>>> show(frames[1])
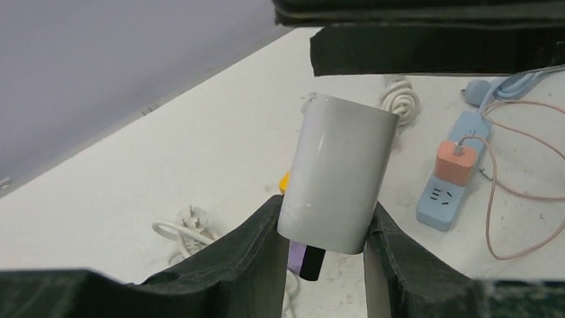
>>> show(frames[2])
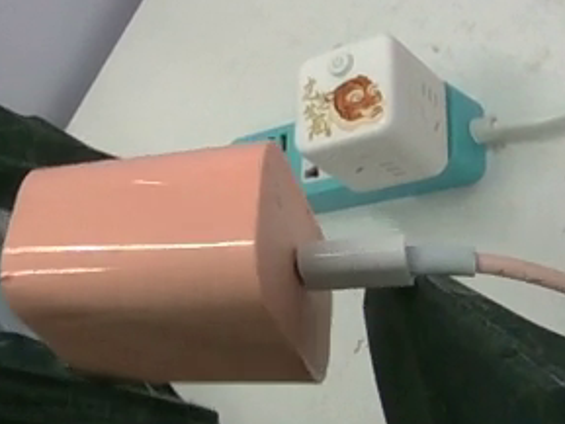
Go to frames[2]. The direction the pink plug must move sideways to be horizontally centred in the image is right.
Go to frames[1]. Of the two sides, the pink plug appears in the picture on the right.
